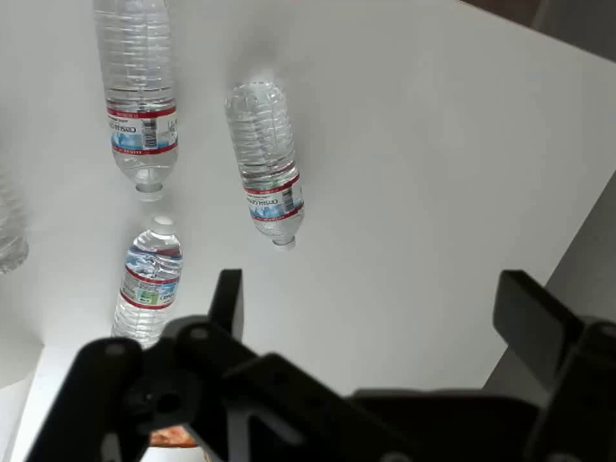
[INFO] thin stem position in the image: Can't see any thin stem
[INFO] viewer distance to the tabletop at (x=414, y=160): 0.615 metres
